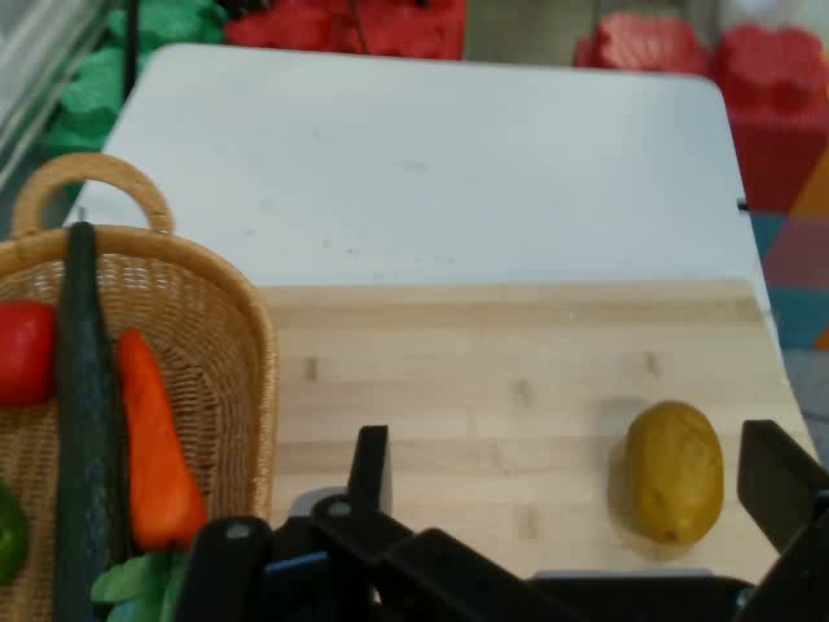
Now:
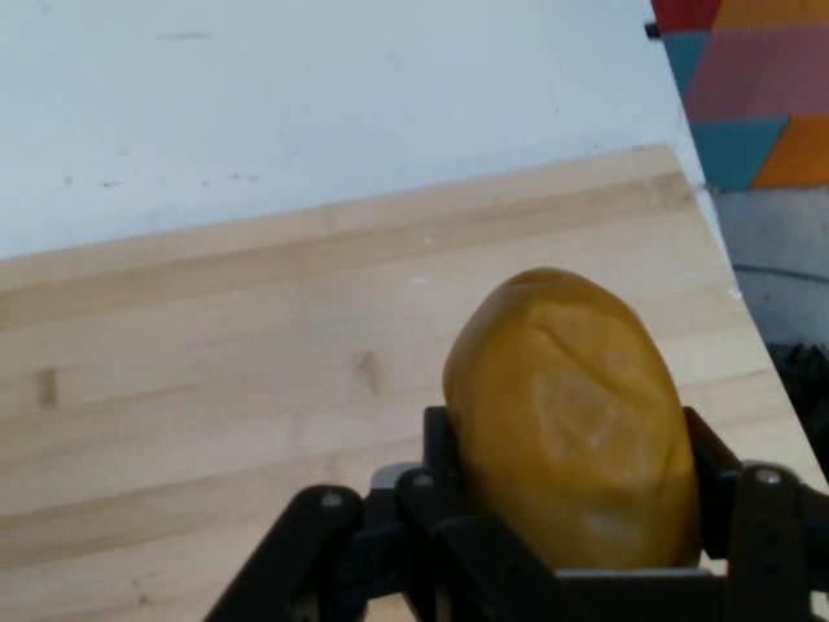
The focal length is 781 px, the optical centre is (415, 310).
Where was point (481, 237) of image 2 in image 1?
[607, 319]
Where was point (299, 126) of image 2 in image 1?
[484, 231]
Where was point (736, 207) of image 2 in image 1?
[798, 367]
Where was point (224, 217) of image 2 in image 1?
[430, 281]
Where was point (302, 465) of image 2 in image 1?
[475, 443]
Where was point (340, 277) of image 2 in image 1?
[507, 330]
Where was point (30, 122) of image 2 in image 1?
[303, 203]
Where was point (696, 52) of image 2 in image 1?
[773, 229]
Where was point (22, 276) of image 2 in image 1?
[298, 298]
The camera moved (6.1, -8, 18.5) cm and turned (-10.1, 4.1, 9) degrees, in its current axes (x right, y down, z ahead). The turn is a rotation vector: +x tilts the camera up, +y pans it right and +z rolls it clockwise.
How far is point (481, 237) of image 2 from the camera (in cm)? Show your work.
In image 1: (607, 319)
Lens distortion: small
Corrected for the turn = (607, 319) rotated by (10.1, -4.1, -9) degrees = (540, 155)
Disparity in y = 155 - 237 = -82 px
Pixels from centre = 155 - 310 = -155 px
Depth = (focal length * move down - pixels from centre * move ahead) / disparity = (781 * (-8) - (-155) * 18.5) / (-82) = (-6248 - (-2867.5)) / (-82) = -3380.5 / (-82) = 41.2 cm
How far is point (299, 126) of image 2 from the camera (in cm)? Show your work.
In image 1: (484, 231)
Lens distortion: small
Corrected for the turn = (484, 231) rotated by (10.1, -4.1, -9) degrees = (405, 83)
Disparity in x = 405 - 299 = 106 px
Pixels from centre = 405 - 415 = -10 px
Depth = (focal length * move right - pixels from centre * move ahead) / disparity = (781 * 6.1 - (-10) * 18.5) / 106 = (4764.1 - (-185)) / 106 = 4949.1 / 106 = 46.7 cm
